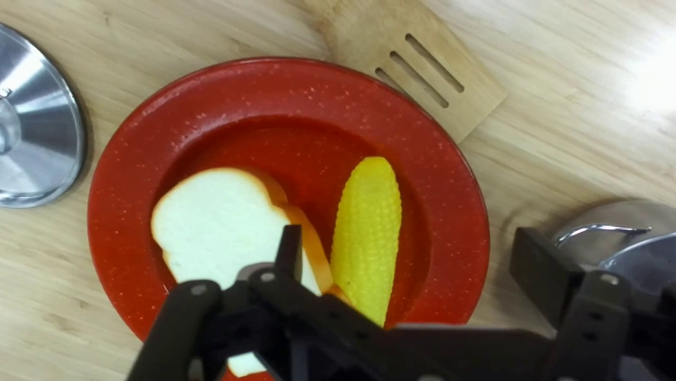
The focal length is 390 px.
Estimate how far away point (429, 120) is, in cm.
21.5
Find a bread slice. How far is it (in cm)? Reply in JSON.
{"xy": [222, 222], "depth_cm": 23.6}
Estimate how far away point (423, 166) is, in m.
0.230
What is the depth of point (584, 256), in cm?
21.6
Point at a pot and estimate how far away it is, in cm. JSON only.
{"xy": [628, 211], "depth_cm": 23.6}
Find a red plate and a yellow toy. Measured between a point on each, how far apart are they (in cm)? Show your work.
Red plate: pixel (459, 254), depth ~ 25.2 cm
Yellow toy: pixel (367, 233), depth ~ 23.0 cm
Difference across the image ~ 6.4 cm
Depth difference = 25.2 - 23.0 = 2.2 cm
Straight-line distance = sqrt(difference across the image**2 + depth difference**2) = sqrt(6.4**2 + 2.2**2) = 6.8 cm
